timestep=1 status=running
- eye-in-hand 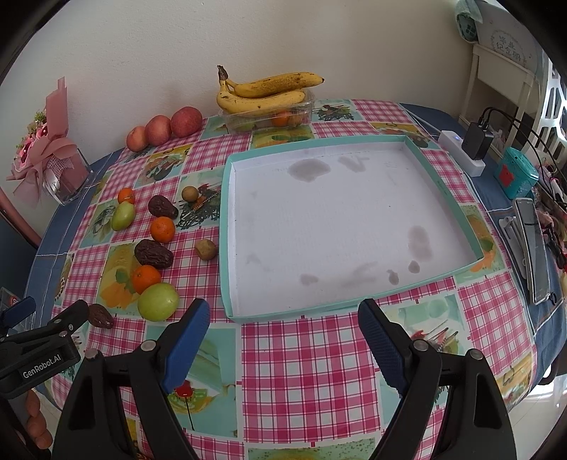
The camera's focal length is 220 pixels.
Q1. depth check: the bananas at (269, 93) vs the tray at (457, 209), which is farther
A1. bananas

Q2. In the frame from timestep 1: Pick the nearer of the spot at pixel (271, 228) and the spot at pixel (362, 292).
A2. spot at pixel (362, 292)

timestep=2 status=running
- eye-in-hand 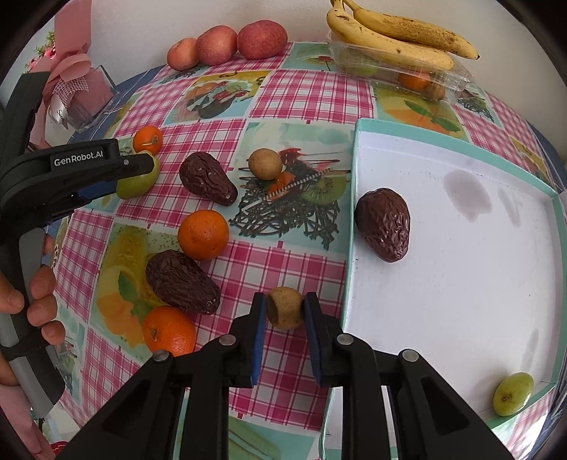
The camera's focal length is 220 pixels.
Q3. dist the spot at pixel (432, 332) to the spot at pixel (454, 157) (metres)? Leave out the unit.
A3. 0.146

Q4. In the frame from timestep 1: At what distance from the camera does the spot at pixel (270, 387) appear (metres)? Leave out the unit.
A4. 0.164

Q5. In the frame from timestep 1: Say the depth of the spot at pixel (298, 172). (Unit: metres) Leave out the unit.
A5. 0.297

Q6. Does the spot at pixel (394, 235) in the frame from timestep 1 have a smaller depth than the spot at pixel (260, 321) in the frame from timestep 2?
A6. no

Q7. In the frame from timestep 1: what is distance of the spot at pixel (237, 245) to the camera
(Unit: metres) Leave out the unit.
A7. 0.246

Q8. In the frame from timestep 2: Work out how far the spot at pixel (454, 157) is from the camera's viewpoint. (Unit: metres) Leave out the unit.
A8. 0.136

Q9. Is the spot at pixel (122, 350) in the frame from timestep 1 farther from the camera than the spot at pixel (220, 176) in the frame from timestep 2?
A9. yes

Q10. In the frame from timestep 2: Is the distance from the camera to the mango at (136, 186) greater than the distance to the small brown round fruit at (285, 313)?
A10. yes

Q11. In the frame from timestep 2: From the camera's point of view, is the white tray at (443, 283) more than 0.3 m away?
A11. no

